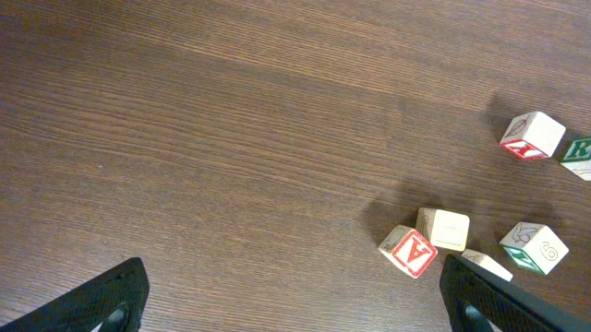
1. From the wrist camera, does the cube at (534, 133) show up left or right of the gripper?
I'd say right.
2. Estimate the distance from the camera to the cube at (534, 133).
Around 26.3 cm.
